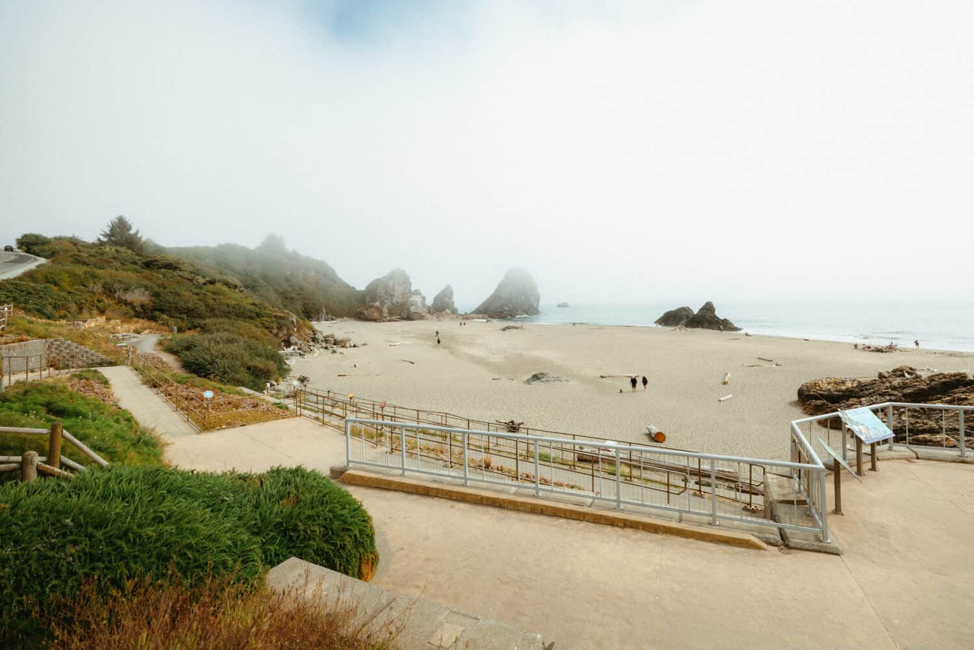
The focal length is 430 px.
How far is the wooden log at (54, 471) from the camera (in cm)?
426.6
